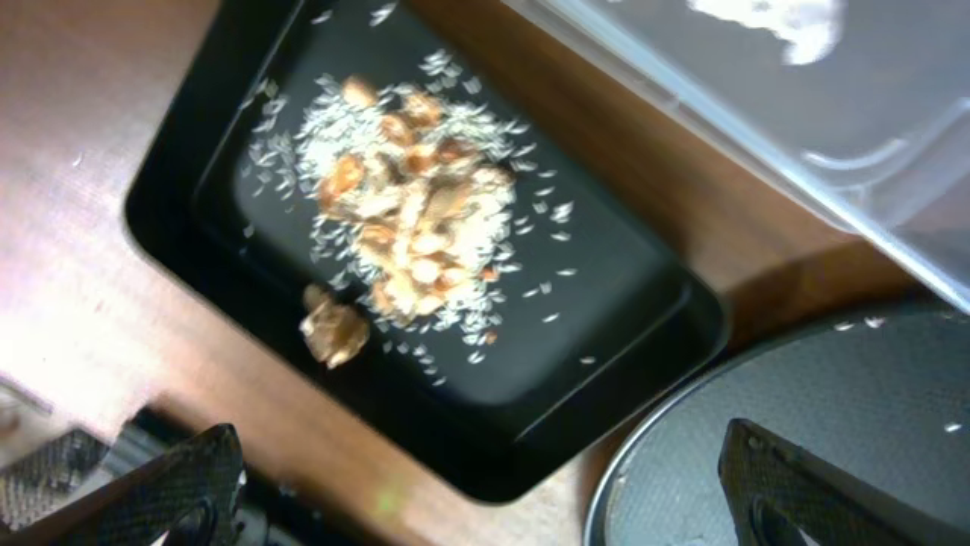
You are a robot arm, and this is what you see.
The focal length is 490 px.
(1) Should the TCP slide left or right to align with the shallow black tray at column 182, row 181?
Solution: Left
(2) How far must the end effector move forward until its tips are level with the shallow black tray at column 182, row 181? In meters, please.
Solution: 0.194m
